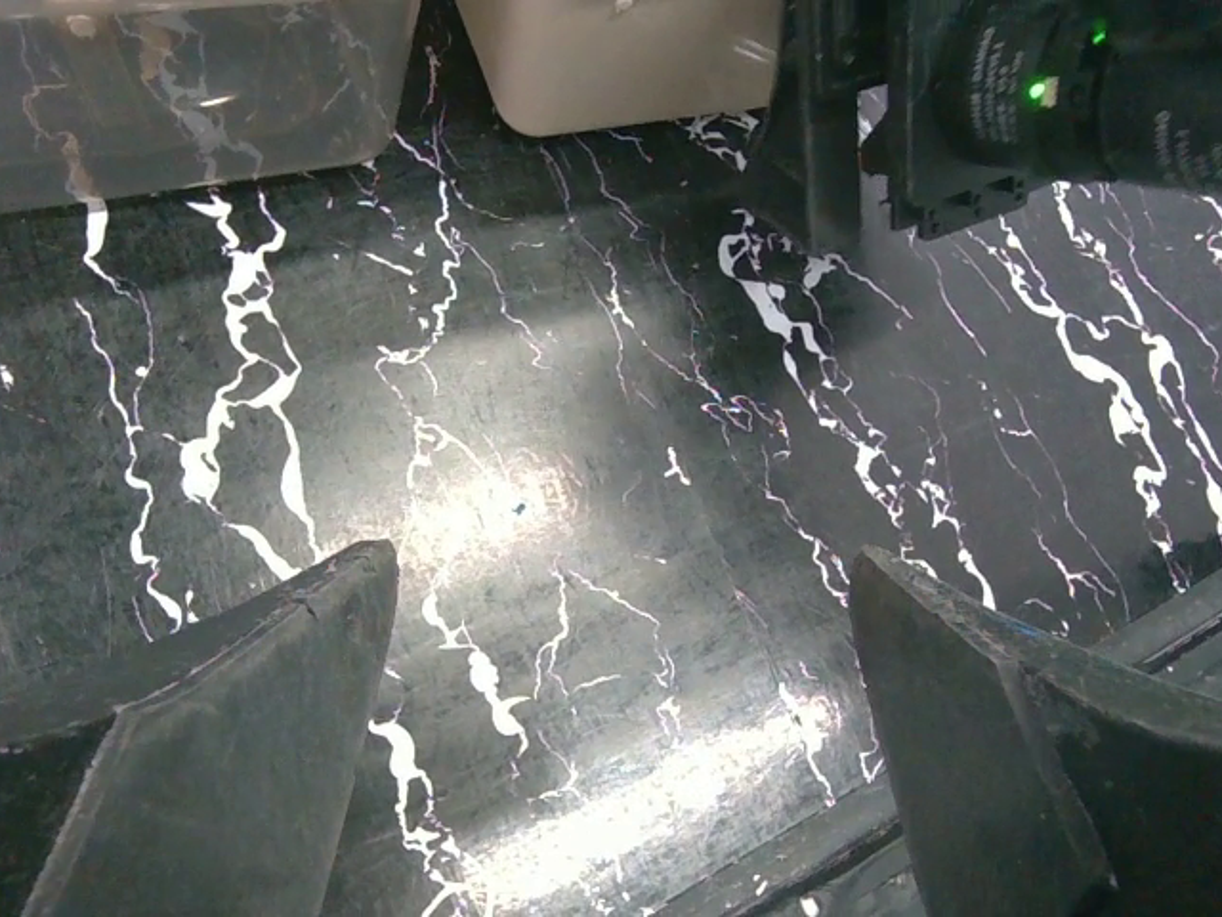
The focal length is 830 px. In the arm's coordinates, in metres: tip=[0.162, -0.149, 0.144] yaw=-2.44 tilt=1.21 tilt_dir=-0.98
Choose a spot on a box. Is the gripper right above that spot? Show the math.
Box: pixel (20, 104)
Spot straight below the gripper: (508, 643)
Error right in the image ≈ -0.146 m
Error up in the image ≈ 0.130 m
Image right, in the arm's axes = (cos(yaw), sin(yaw)) = (cos(-2.44), sin(-2.44)) = (-0.764, -0.645)
Image up, in the arm's axes = (-sin(yaw), cos(yaw)) = (0.645, -0.764)
Move = error right · image right + error up · image up = -0.146 · (-0.764, -0.645) + 0.130 · (0.645, -0.764) = (0.195, -0.005) m
Goal = tip + move = (0.162, -0.149) + (0.195, -0.005) = (0.357, -0.154) m
Distance to move = √(0.195² + (-0.005)²) = 0.195 m
Lined up (within 0.02 m)? 0.195 ≥ 0.02, so no
